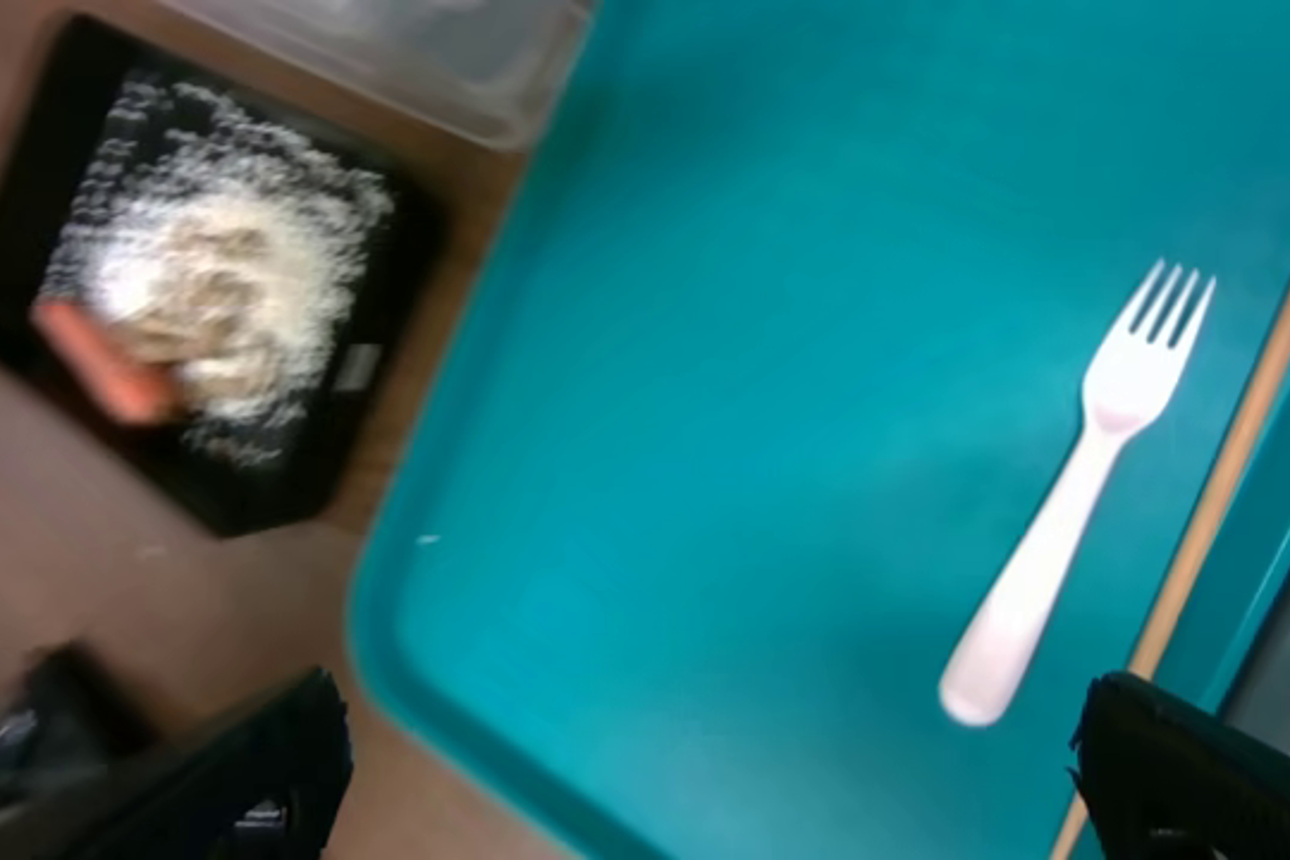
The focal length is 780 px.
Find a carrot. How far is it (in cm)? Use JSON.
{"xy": [127, 383], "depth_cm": 39.2}
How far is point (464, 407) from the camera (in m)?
0.339
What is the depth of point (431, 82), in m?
0.352
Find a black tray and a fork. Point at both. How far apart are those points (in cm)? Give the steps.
Black tray: pixel (244, 500), depth ≈ 35.6 cm
Fork: pixel (1140, 357), depth ≈ 24.4 cm
Offset in the image plane ≈ 35.6 cm
Depth offset = 35.6 − 24.4 = 11.2 cm
Straight-line distance = √(offset in the image plane² + depth offset²) = √(35.6² + 11.2²) = 37.3 cm
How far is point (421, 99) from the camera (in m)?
0.353
